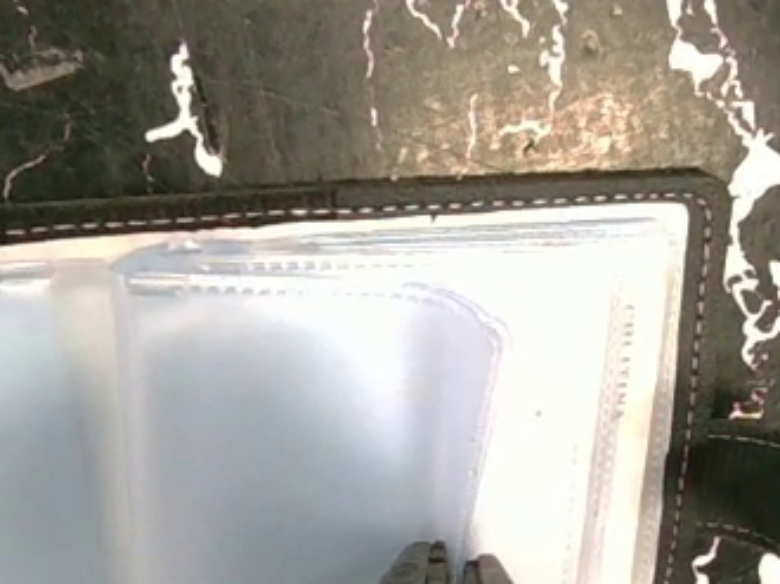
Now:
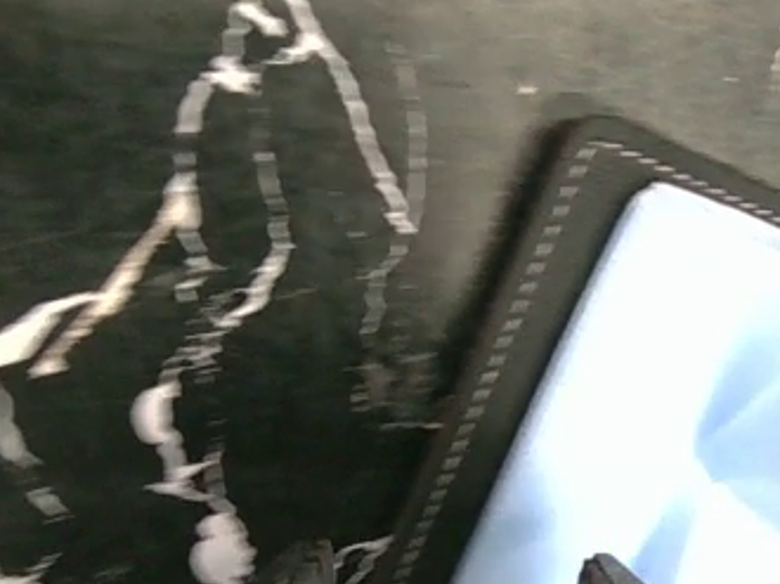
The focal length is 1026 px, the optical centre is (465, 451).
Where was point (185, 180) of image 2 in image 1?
out of view
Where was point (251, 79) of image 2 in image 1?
out of view
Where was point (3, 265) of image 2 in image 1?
out of view
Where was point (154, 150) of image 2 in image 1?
out of view
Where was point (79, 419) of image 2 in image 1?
out of view
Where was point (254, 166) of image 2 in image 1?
out of view
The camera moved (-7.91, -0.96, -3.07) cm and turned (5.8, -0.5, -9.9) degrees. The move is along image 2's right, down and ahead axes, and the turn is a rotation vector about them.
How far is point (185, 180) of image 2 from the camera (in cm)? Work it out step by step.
In image 1: out of view, so can't triangulate
Depth ≈ 14.4 cm
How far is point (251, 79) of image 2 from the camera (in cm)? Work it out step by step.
In image 1: out of view, so can't triangulate
Depth ≈ 14.0 cm
